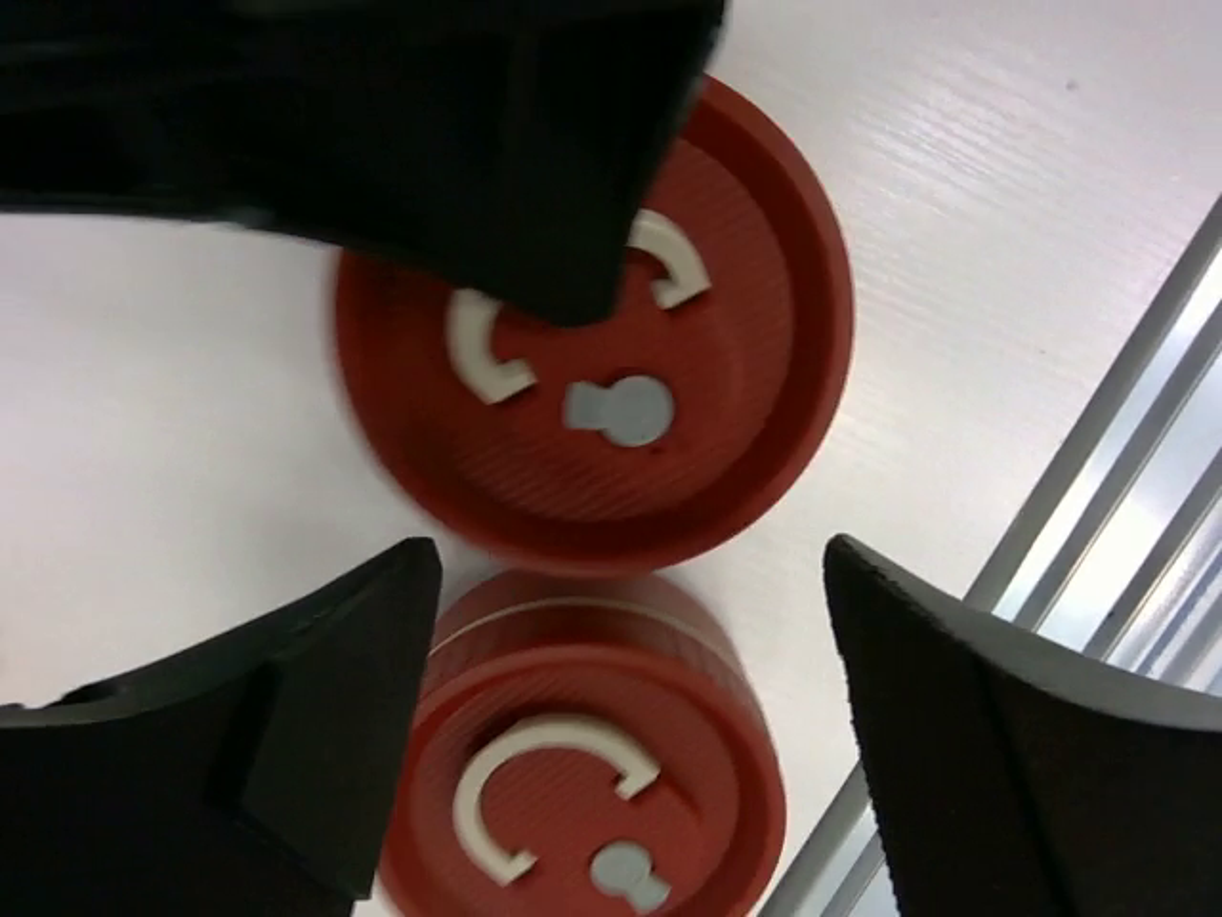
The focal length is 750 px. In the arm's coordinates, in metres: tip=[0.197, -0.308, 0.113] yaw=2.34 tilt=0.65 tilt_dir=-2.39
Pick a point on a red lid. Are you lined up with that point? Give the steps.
Red lid: at (613, 447)
Where the gripper would land if lowered vertically: (624, 515)
Error right in the image ≈ -0.002 m
Error up in the image ≈ 0.017 m
Image right, in the arm's axes = (cos(yaw), sin(yaw)) = (cos(2.34), sin(2.34)) = (-0.696, 0.718)
Image up, in the arm's axes = (-sin(yaw), cos(yaw)) = (-0.718, -0.696)
Move = error right × image right + error up × image up = -0.002 × (-0.696, 0.718) + 0.017 × (-0.718, -0.696) = (-0.011, -0.013) m
Target = tip + move = (0.197, -0.308) + (-0.011, -0.013) = (0.186, -0.321) m
Length of the move = √((-0.011)² + (-0.013)²) = 0.017 m
Lined up (within 0.02 m)? 0.017 < 0.02, so yes
